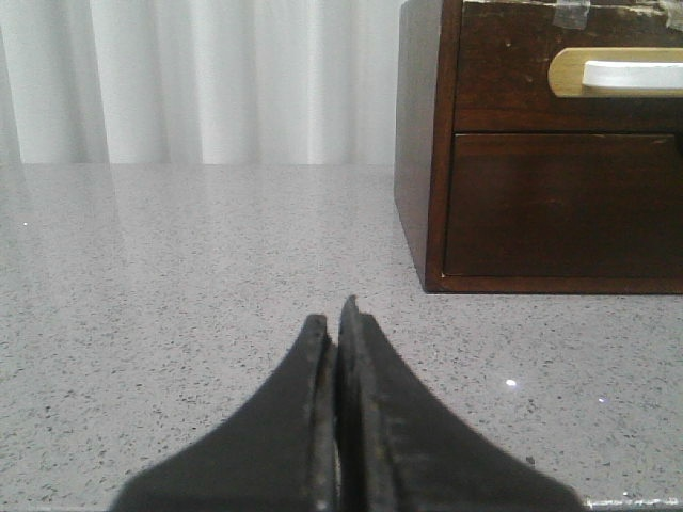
As the crow flies, pixel (646,496) to the drawer seen at (566,74) is 0.23 m.
The Euclidean distance from pixel (161,42) to pixel (111,90) measures 0.10 m.
The camera is separated from pixel (57,282) by 0.40 m.
Between pixel (79,461) and pixel (528,290), the distance is 0.29 m.
The real-world distance between pixel (252,450) and pixel (57,282) is approximately 0.39 m.
Relative to the camera, pixel (79,461) sits at a depth of 0.23 m.
The photo places the drawer seen at (566,74) at a depth of 0.32 m.
